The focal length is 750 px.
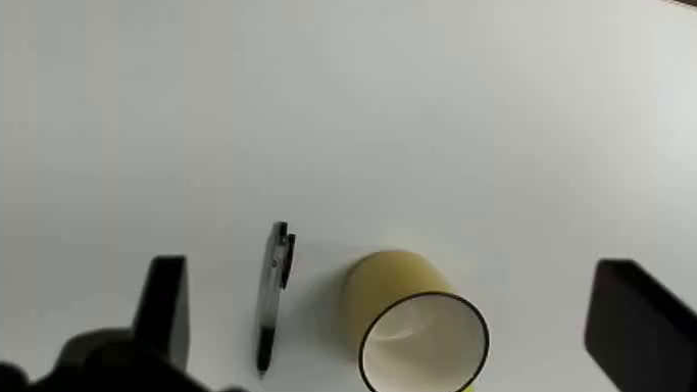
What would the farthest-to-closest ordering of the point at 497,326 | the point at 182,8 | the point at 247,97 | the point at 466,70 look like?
the point at 497,326 > the point at 466,70 > the point at 247,97 > the point at 182,8

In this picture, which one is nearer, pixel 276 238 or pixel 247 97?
pixel 247 97

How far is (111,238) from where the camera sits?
1.796 ft

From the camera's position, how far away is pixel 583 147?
0.617 metres

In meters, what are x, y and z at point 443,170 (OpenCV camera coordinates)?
(0.072, -0.019, 0.595)

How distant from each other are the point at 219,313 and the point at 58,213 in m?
0.150

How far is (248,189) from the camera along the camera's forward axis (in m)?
0.561

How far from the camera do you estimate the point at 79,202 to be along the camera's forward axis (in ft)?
1.745

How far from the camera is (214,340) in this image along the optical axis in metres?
0.600

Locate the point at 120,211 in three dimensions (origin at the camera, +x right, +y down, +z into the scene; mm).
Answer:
(-170, 12, 542)

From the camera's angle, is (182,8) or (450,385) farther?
(450,385)

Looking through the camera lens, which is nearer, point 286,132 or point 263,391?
point 286,132

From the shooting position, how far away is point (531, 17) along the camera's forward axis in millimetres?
566

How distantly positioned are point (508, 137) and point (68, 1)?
1.115ft

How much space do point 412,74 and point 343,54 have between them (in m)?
0.055

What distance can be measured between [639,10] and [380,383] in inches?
13.16

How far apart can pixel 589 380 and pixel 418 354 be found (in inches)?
7.77

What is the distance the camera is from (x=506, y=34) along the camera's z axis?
56.6 cm

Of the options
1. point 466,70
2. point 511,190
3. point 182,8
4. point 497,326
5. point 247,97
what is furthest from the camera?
point 497,326

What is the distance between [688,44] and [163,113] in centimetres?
39.8

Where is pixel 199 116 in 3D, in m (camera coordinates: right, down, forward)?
(-0.108, -0.057, 0.532)

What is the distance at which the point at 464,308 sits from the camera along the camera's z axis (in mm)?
575

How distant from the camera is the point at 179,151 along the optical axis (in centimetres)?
53.7
